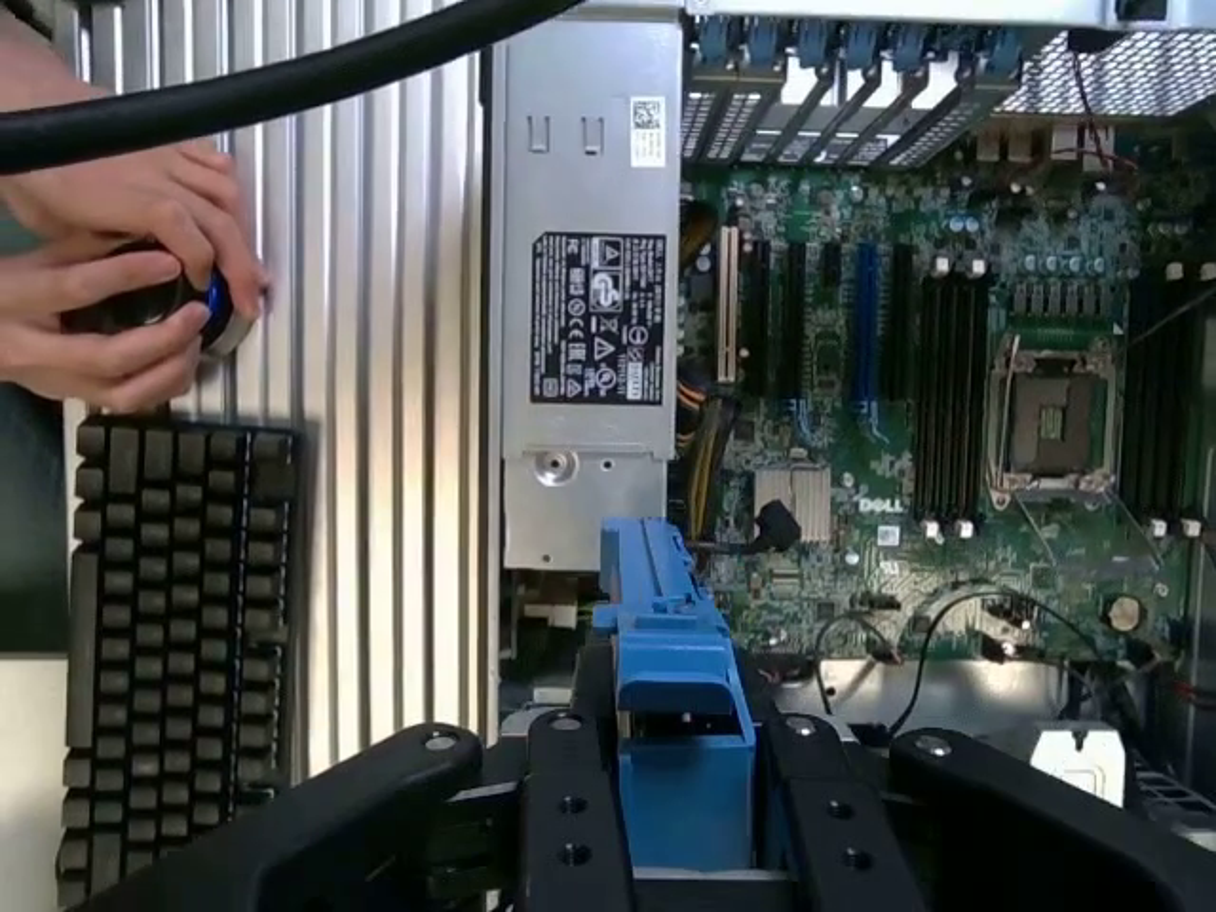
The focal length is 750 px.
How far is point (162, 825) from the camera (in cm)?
42.9
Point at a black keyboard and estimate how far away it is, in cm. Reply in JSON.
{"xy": [181, 646], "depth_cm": 42.9}
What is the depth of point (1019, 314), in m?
0.435
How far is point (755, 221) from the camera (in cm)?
43.0
